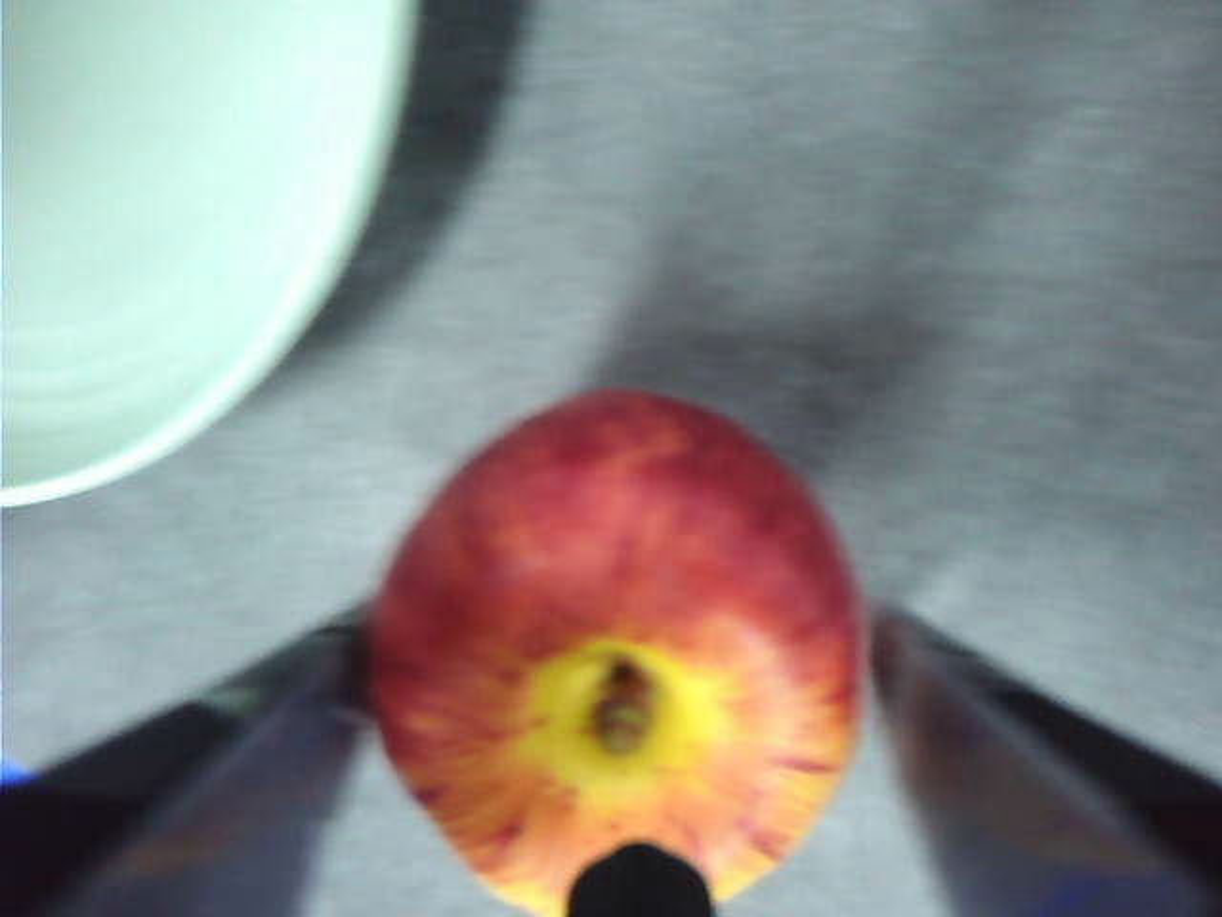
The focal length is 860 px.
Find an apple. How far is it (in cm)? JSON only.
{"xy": [611, 537], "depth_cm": 10.1}
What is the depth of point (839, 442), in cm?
15.6
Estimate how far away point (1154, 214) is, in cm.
14.1
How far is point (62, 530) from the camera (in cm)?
19.0
